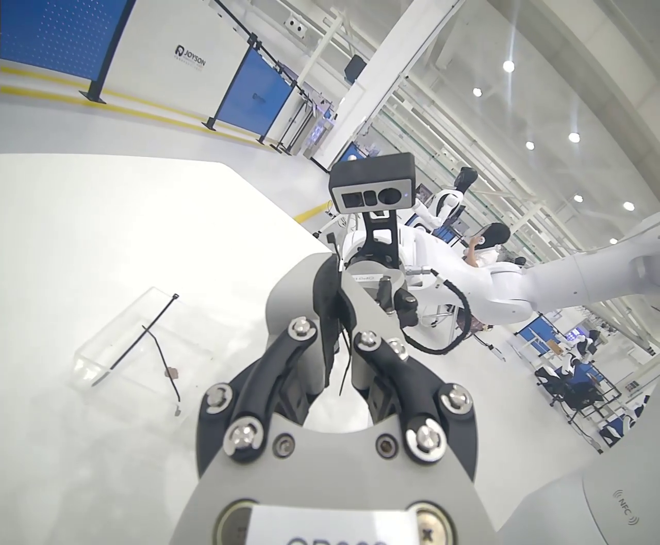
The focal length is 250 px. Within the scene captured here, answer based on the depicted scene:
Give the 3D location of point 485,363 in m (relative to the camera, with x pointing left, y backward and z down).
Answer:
(-1.946, -3.098, 1.160)

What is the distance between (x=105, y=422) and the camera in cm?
16.9

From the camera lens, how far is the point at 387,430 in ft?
0.205

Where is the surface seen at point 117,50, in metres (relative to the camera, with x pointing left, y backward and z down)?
(1.673, -1.705, -1.714)

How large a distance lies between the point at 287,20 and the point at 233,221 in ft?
17.026

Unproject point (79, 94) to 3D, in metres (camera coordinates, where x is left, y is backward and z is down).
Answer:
(1.964, -1.704, -1.378)

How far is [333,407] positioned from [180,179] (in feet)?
1.714

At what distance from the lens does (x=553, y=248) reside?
4546mm

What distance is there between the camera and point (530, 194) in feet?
14.997

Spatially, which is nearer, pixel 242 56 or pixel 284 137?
pixel 242 56

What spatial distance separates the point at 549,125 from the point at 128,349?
5.267 m

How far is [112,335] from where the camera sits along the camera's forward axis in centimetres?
21.7

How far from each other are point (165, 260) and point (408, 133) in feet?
18.435

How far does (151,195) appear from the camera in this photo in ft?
1.324

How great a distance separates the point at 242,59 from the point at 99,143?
2.025m

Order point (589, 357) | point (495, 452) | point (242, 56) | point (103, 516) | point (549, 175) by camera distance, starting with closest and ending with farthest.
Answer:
point (103, 516), point (495, 452), point (242, 56), point (589, 357), point (549, 175)

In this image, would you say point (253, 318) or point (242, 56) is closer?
point (253, 318)

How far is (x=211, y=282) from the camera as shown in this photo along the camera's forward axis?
348mm

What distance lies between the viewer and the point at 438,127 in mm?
4722

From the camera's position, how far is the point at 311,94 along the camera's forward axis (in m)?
4.264

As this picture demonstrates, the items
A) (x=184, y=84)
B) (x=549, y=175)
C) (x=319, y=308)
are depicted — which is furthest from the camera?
(x=549, y=175)

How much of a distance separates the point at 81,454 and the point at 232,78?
3685 millimetres

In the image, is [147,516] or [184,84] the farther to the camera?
[184,84]
